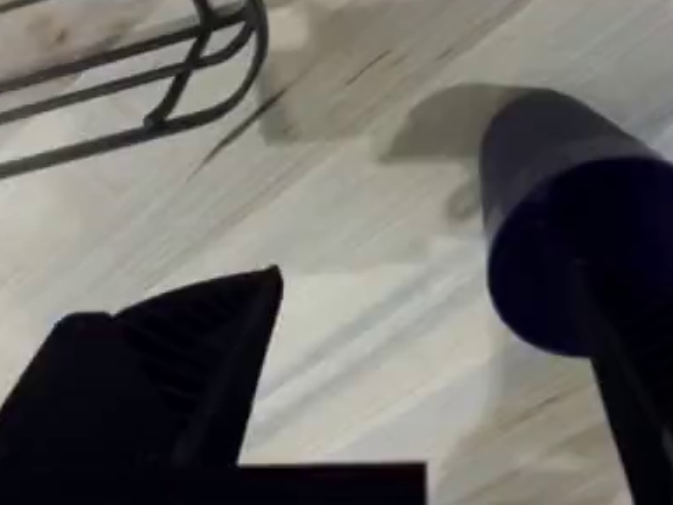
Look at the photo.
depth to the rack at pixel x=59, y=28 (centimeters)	27.3
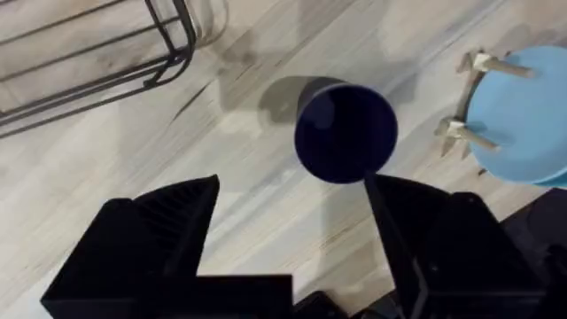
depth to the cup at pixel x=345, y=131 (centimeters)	31.1
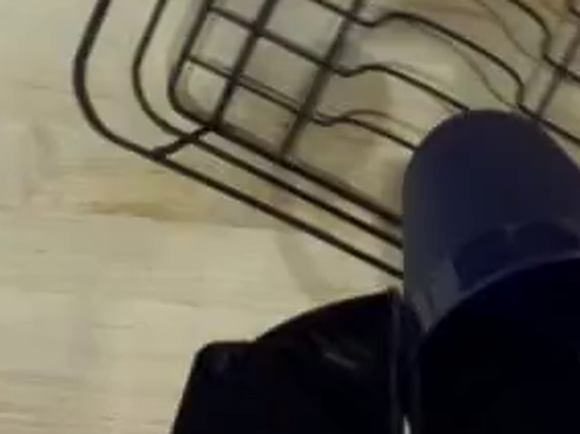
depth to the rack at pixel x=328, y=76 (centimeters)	40.2
